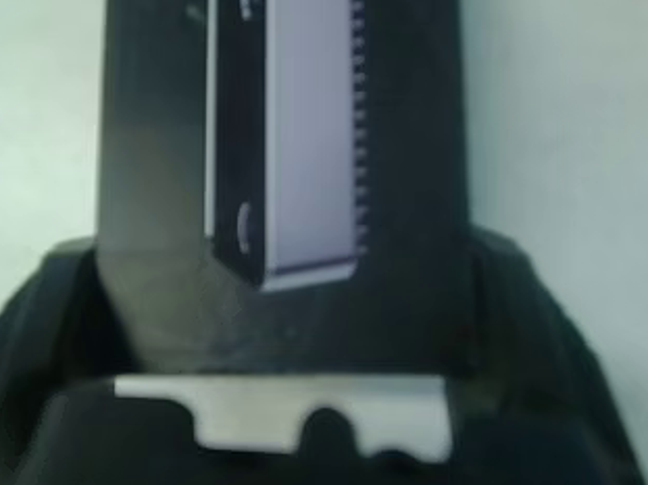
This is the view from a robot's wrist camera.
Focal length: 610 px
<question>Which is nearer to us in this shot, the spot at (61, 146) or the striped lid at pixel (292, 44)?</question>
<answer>The striped lid at pixel (292, 44) is in front.</answer>
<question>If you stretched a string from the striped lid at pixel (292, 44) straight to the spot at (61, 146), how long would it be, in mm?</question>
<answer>The distance is about 64 millimetres.</answer>
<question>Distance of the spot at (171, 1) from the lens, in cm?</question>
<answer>About 10.6 centimetres.</answer>
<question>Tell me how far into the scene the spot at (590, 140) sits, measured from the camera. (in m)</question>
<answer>About 0.137 metres from the camera.</answer>
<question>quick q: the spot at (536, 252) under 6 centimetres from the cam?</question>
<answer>No</answer>
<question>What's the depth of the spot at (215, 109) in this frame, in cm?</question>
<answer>The depth is 10.1 centimetres.</answer>
